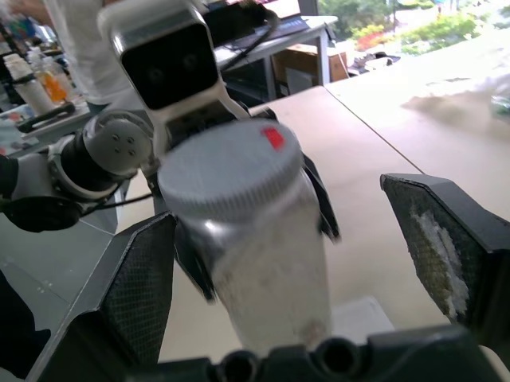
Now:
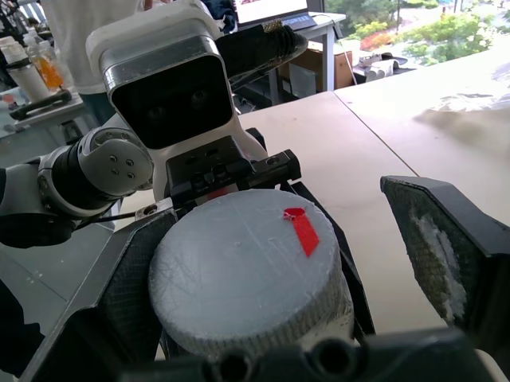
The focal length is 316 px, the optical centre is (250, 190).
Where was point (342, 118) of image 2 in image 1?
[332, 110]
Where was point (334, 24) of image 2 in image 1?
[326, 26]
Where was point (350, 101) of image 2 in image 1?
[339, 93]
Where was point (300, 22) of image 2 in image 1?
[293, 26]
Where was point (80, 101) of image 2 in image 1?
[84, 111]
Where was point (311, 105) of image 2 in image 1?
[303, 99]
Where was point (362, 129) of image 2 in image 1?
[351, 118]
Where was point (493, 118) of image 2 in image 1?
[476, 99]
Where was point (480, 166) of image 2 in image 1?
[462, 143]
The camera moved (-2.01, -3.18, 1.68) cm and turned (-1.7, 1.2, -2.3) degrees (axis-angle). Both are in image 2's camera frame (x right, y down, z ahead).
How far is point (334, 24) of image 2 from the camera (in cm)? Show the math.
Same point in image 1: (326, 26)
Lens distortion: small
Without the rotation = (326, 26) rotated by (1.7, -1.2, 2.3) degrees = (327, 18)
Shift in x = 327 - 334 = -7 px, too small to triangulate
Depth by eye ~ 111.1 cm
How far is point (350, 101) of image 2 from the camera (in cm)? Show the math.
Same point in image 1: (339, 93)
Lens distortion: small
Without the rotation = (339, 93) rotated by (1.7, -1.2, 2.3) degrees = (337, 87)
Shift in y = 87 - 101 = -14 px
Pixels from centre = 87 - 190 = -103 px
Depth = (focal length * move down - pixels from centre * move ahead) / shift = (316 * (-3.18) - (-103) * 1.68) / (-14) = (-1004.88 - (-173.04)) / (-14) = -831.84 / (-14) = 59.4 cm
